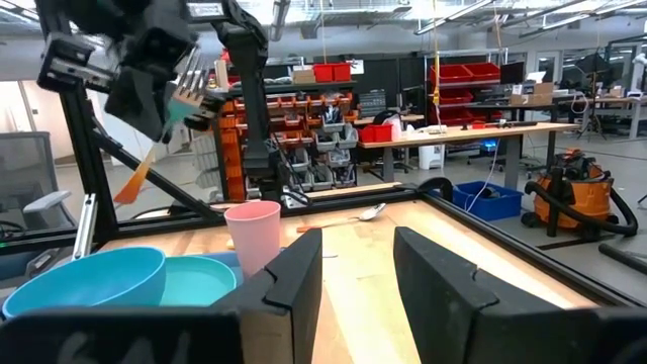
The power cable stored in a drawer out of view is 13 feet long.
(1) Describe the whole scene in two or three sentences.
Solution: A gripper with dark jaws reaches over a light wooden tabletop with a few pieces of tableware on it, while another robot arm at the upper left holds a utensil. Behind the table is a large workshop with workbenches, shelves of storage bins and an orange and black machine with a hose on the floor.
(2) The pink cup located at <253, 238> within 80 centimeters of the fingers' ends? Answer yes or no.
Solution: yes
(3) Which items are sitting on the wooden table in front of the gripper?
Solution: A blue bowl, other blue dishware, a pink cup and a spoon are on the table.
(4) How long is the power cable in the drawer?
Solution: 13 feet
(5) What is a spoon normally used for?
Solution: Eating or stirring food
